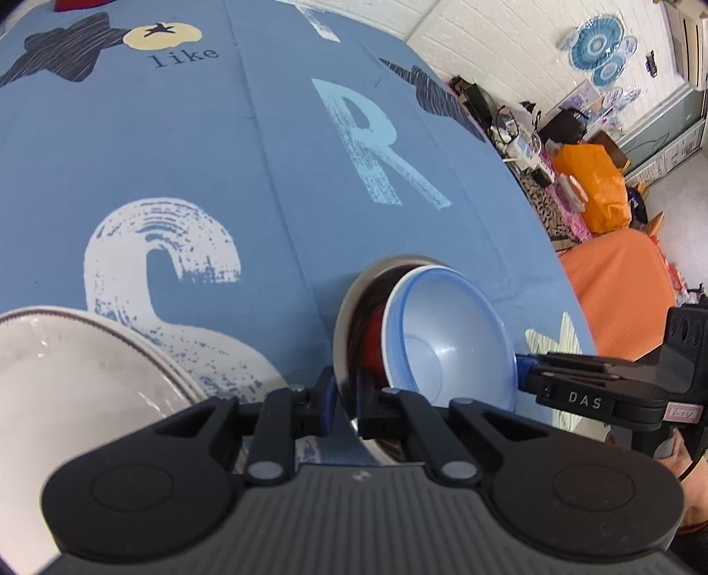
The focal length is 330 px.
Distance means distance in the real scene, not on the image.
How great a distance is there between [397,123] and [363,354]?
13.51 inches

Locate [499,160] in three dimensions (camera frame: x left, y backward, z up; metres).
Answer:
(-0.240, -0.526, 0.240)

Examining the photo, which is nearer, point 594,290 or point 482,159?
point 482,159

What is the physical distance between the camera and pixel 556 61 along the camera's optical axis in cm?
83.3

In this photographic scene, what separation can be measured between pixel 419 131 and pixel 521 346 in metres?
0.304

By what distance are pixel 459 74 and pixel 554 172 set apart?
1.855 ft

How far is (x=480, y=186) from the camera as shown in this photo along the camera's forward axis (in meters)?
0.426

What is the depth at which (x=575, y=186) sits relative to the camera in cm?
93.6

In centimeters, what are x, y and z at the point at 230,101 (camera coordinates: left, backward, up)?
(12.8, -25.5, 18.2)

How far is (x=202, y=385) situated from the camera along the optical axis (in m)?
0.158

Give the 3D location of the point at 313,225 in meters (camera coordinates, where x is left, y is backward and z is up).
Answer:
(0.039, -0.244, 0.052)

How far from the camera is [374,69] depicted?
0.450 meters

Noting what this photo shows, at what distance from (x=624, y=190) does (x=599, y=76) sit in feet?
1.747

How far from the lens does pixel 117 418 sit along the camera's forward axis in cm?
11.1

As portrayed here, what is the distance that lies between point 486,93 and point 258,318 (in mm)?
1008

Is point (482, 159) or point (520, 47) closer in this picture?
point (482, 159)

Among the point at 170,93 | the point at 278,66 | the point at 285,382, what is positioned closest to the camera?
the point at 285,382

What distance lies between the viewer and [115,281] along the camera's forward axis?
15.1 centimetres

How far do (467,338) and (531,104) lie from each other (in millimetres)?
1291

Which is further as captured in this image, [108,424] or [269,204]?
[269,204]

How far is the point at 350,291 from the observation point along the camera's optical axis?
0.543 ft

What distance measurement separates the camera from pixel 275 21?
389mm

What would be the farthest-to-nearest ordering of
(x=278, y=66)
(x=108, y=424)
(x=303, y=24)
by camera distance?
(x=303, y=24) → (x=278, y=66) → (x=108, y=424)
